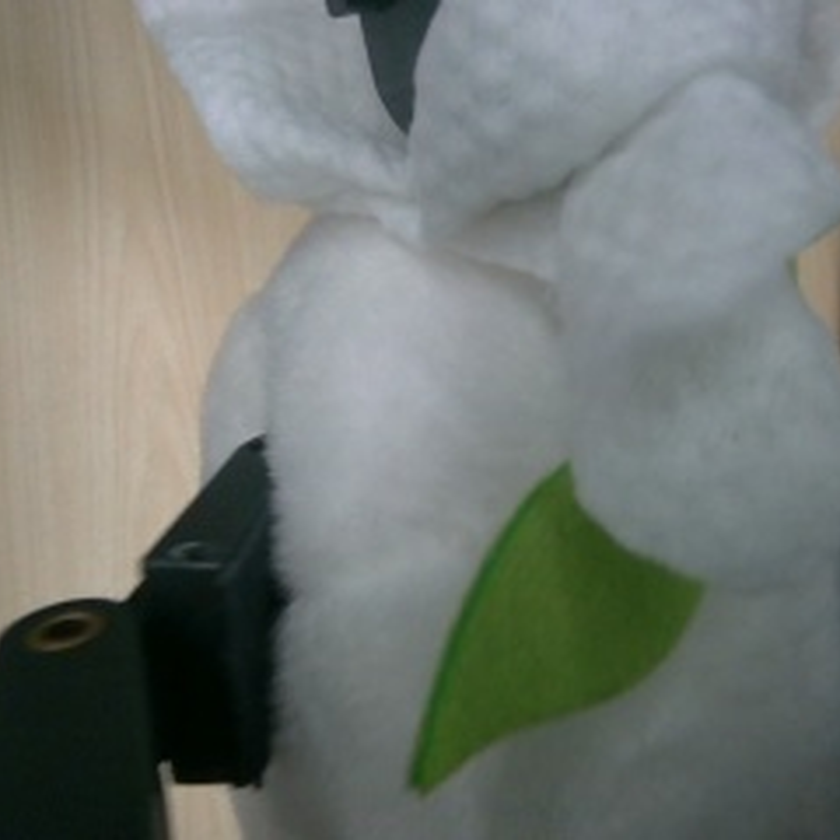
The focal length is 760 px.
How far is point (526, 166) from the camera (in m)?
0.069
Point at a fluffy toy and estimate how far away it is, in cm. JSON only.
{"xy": [435, 404], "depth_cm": 7.4}
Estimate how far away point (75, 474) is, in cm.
26.0
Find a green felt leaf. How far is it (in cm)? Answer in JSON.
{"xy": [547, 614], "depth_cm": 6.8}
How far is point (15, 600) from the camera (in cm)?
25.1
